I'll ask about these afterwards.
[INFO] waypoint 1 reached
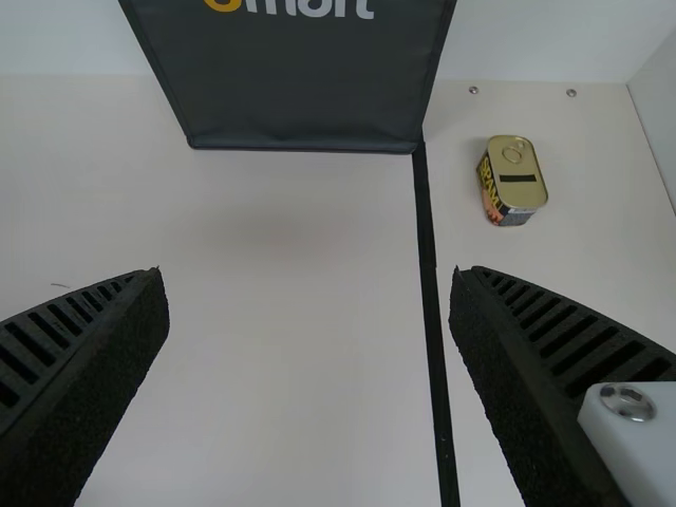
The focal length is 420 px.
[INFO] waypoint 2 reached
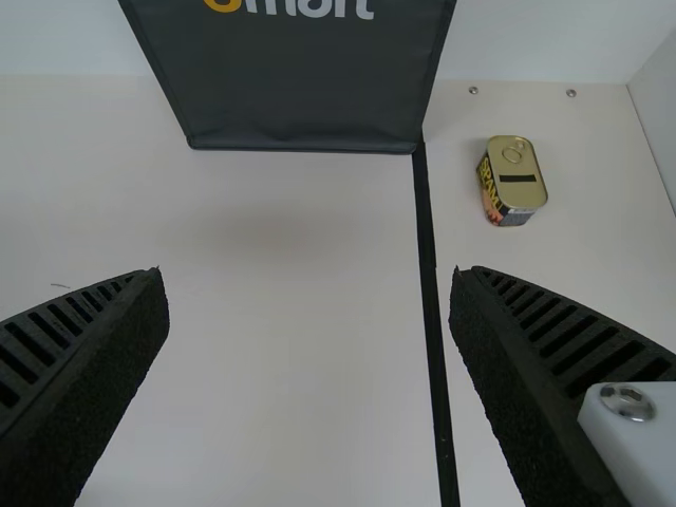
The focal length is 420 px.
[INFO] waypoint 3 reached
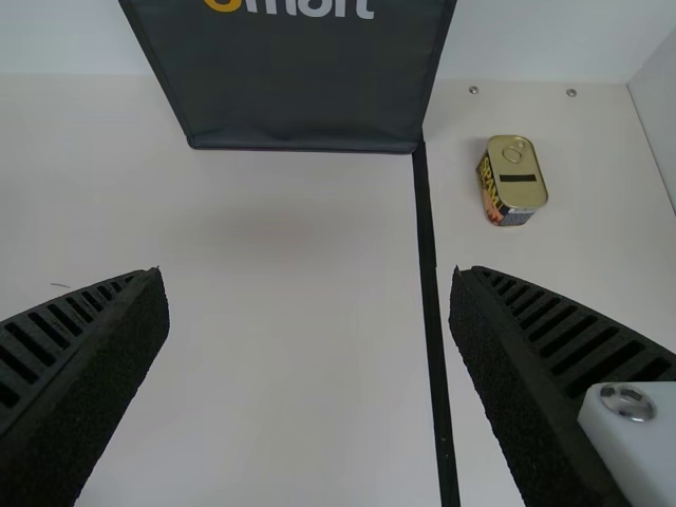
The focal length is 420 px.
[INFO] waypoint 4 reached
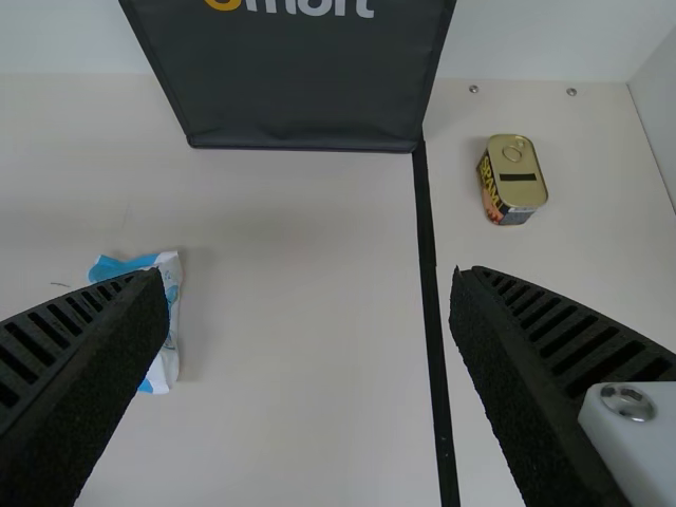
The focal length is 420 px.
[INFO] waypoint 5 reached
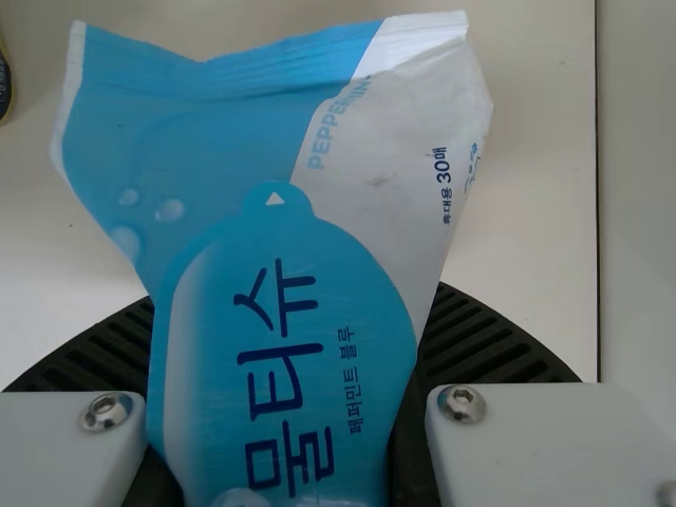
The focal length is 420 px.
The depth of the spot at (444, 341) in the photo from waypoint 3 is 43 centimetres.
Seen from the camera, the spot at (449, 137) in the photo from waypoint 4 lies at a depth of 54 centimetres.
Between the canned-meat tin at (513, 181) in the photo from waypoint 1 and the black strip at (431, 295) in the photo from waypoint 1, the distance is 16 centimetres.
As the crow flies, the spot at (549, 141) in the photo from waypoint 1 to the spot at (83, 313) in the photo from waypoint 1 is 59 centimetres.
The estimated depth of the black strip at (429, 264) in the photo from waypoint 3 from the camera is 47 centimetres.
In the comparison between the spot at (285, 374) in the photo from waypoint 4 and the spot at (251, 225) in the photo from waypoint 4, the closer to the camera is the spot at (285, 374) in the photo from waypoint 4.
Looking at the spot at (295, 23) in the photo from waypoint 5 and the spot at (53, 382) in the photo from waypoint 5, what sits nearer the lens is the spot at (53, 382) in the photo from waypoint 5.
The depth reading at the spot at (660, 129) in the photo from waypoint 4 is 53 centimetres.
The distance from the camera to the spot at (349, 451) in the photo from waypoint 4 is 39 centimetres.
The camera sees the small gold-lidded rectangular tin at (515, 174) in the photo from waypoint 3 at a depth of 47 centimetres.
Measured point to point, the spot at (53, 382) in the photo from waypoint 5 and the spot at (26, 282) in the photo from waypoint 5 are 7 centimetres apart.
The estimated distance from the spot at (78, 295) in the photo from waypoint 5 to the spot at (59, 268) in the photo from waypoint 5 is 1 centimetre.
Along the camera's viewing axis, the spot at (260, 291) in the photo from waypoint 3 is 45 centimetres out.
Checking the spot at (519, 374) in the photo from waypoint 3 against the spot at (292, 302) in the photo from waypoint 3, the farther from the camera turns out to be the spot at (292, 302) in the photo from waypoint 3.
